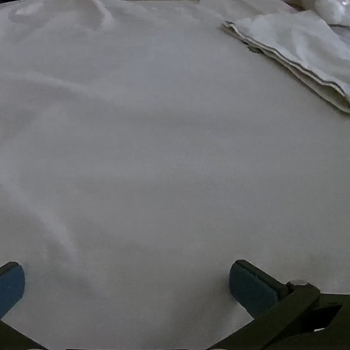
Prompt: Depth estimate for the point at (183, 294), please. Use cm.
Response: 14.4 cm.

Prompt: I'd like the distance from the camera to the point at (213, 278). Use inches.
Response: It's about 5.9 in away.

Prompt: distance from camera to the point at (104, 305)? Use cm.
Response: Depth: 13.5 cm.

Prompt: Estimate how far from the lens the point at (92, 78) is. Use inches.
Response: Close to 9.6 in.

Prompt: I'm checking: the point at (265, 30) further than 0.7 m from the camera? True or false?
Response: False

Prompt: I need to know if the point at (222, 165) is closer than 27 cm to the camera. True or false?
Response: True

